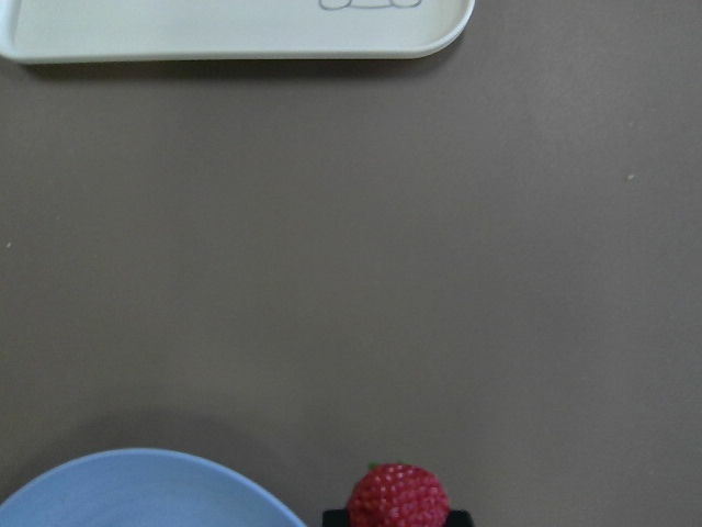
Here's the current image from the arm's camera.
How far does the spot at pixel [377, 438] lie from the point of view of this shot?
Depth: 25.8 cm.
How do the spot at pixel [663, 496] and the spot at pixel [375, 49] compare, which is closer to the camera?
The spot at pixel [663, 496], by the look of it.
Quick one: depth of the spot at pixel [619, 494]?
The spot at pixel [619, 494] sits about 23.8 cm away.
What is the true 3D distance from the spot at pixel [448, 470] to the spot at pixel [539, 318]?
They're about 8.8 cm apart.
